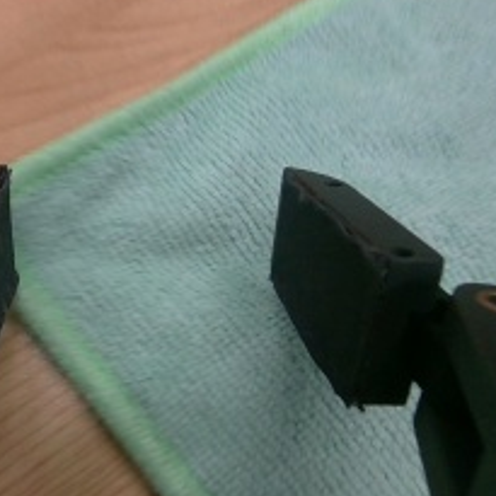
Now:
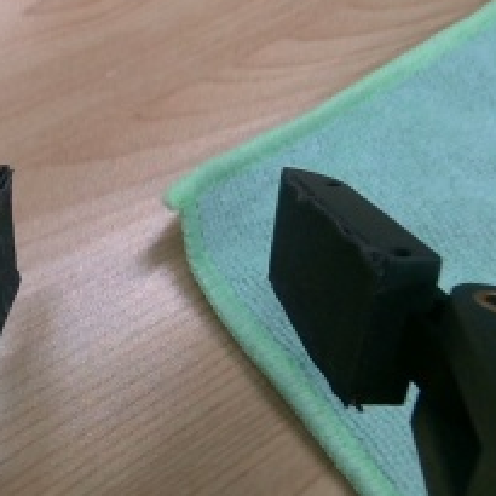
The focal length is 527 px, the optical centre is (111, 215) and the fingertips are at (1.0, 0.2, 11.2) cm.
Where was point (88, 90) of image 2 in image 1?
out of view
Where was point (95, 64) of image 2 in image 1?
out of view
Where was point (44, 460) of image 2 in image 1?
out of view
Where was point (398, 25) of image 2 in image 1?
out of view
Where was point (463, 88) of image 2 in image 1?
[360, 46]
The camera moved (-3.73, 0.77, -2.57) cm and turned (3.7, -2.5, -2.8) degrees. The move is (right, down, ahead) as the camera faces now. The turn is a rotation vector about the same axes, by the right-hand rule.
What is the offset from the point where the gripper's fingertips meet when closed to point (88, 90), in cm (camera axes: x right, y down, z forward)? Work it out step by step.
Same point in image 1: out of view, so can't triangulate
Estimated depth ≈ 16.5 cm
Right of the camera = (x − centre x) × depth / focal length = (88 − 111) × 16.5 / 527 = -0.7 cm
Down from the camera = (y − centre y) × depth / focal length = (90 − 215) × 16.5 / 527 = -3.9 cm
From the fingertips = (right, down, depth) − fingertips = (-0.7, -3.9, 16.5) − (1.0, 0.2, 11.2) = (-1.7, -4.1, 5.3) cm
Between the fingers? no
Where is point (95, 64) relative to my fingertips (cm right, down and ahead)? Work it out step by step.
Same point in image 1: out of view, so can't triangulate
Estimated depth ≈ 17.0 cm
Right of the camera = (x − centre x) × depth / focal length = (95 − 111) × 17.0 / 527 = -0.5 cm
Down from the camera = (y − centre y) × depth / focal length = (64 − 215) × 17.0 / 527 = -4.9 cm
From the fingertips = (right, down, depth) − fingertips = (-0.5, -4.9, 17.0) − (1.0, 0.2, 11.2) = (-1.5, -5.1, 5.8) cm
Between the fingers? no
